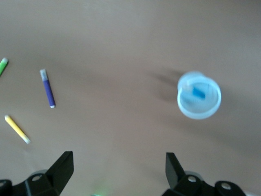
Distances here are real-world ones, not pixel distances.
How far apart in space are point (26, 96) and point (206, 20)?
626 mm

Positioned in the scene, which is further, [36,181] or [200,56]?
[200,56]

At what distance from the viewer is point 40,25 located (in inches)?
18.64

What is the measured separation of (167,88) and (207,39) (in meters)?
0.158

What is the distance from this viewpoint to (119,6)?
0.407 m

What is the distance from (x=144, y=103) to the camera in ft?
1.572

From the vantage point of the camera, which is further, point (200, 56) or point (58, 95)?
point (58, 95)

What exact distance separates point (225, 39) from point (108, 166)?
553mm

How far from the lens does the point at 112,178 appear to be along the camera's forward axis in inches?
23.99

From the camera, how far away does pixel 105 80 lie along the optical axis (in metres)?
0.483

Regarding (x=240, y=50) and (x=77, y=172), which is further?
(x=77, y=172)

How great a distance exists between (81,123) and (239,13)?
0.548 m

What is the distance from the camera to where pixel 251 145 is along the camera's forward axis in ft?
1.464

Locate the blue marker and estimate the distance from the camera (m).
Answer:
(198,92), 0.422 m

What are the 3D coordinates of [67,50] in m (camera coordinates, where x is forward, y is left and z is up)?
(0.480, 0.194, 0.146)

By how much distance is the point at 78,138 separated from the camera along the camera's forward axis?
0.584 m

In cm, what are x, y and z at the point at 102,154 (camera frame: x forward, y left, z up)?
(58.3, 10.8, -20.5)

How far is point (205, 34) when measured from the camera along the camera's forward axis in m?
0.382
